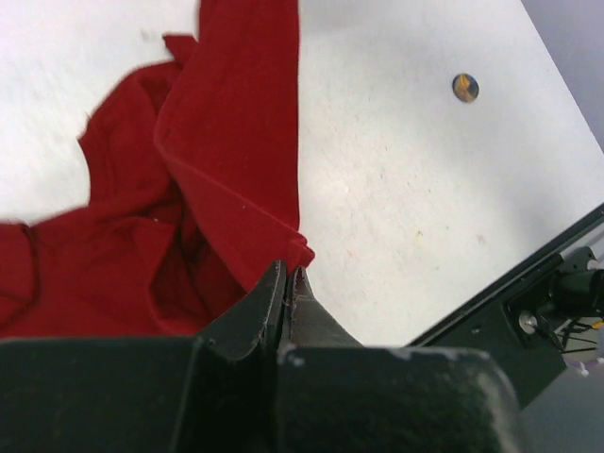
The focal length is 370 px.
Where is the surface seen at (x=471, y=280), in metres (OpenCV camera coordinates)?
(0.223, 0.065, 0.481)

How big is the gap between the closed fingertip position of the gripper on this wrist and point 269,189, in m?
0.215

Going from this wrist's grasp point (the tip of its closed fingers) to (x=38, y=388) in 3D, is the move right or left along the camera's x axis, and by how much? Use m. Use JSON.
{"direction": "left", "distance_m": 0.017}

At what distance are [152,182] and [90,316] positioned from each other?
13.3cm

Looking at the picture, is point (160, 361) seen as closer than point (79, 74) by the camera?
Yes

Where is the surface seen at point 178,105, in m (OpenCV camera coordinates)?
(-0.102, -0.105, 0.310)

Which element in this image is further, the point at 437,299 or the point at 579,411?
the point at 579,411

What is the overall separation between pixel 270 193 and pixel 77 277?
0.187 metres

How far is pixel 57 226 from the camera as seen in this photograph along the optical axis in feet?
1.079

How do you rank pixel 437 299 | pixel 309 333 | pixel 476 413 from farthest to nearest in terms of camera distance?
pixel 437 299 → pixel 309 333 → pixel 476 413

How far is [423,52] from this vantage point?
0.531m

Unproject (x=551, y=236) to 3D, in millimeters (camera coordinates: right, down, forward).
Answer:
(375, 8, 547)

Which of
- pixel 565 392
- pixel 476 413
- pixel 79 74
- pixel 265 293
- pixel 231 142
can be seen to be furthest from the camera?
pixel 565 392

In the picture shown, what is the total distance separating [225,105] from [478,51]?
456mm

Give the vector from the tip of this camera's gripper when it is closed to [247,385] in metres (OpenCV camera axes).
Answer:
(-0.002, 0.004, -0.100)

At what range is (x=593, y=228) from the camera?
58.4 centimetres

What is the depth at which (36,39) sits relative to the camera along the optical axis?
0.359 meters

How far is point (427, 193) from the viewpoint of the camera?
1.586 ft

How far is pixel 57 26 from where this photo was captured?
14.49 inches

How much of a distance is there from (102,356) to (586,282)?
56.5 centimetres

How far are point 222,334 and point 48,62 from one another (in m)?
0.408

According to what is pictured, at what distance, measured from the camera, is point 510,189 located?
0.537 m

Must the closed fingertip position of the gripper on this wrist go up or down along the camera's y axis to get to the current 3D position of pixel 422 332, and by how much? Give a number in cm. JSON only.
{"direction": "down", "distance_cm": 10.4}

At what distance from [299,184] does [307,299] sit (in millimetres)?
328

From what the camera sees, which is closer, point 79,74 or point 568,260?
point 79,74

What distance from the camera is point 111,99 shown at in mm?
357

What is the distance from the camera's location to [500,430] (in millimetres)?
29
